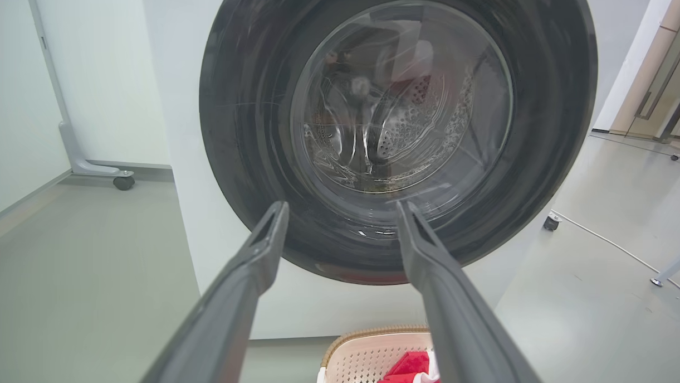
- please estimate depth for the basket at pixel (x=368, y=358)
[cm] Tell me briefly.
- Its depth is about 49.2 cm.
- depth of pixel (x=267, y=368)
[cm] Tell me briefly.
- About 52.0 cm.
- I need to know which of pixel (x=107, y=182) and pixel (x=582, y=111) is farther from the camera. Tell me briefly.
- Farther: pixel (x=107, y=182)
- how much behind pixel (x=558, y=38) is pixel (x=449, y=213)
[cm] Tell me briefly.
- Around 12.7 cm, I think.
